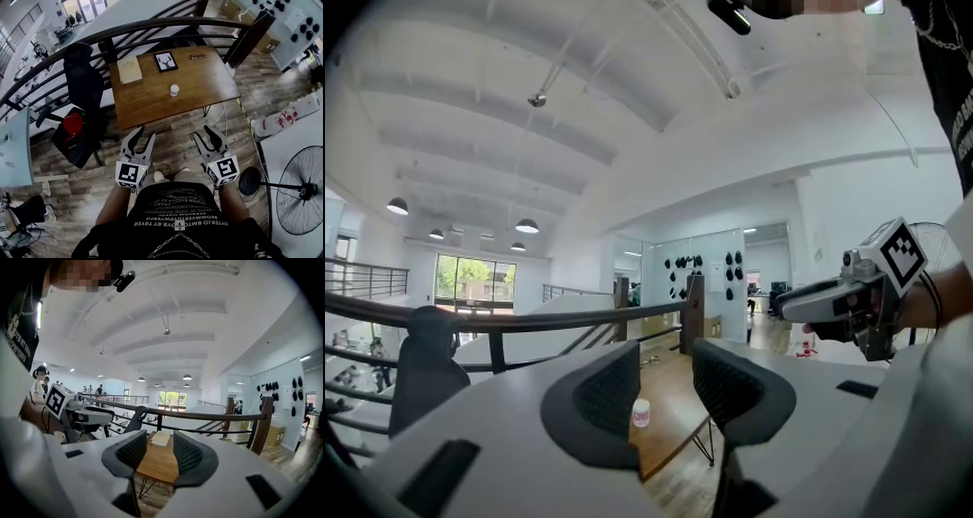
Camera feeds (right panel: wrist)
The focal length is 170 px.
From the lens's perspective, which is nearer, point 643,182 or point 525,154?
point 643,182

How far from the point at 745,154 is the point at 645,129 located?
190.3cm

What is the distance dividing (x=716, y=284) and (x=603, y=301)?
2.326 metres

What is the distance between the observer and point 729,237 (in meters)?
3.388

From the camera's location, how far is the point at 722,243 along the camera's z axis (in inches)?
136.33

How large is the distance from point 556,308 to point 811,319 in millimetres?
2440

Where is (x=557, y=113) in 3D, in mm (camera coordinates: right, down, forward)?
(-1518, -2330, 2086)

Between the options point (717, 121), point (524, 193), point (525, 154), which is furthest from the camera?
point (524, 193)

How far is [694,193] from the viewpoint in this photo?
5.796 ft

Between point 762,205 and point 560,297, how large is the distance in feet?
12.745

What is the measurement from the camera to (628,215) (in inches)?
102.71

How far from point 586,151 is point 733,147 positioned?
2.735 meters

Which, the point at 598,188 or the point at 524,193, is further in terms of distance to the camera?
the point at 524,193

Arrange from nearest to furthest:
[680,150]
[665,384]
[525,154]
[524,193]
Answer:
[665,384], [680,150], [525,154], [524,193]

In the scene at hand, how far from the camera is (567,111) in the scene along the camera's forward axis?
6.799 ft

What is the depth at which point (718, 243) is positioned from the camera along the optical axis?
354.0 cm

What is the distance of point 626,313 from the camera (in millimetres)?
1060

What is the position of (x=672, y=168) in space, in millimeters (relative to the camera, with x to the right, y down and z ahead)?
(295, -1187, 2049)

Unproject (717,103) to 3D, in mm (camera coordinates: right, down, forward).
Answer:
(843, -2028, 1622)

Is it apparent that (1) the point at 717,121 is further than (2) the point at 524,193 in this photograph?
No

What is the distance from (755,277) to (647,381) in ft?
22.273

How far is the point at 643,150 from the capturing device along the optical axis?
257.9 cm

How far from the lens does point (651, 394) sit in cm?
58.5
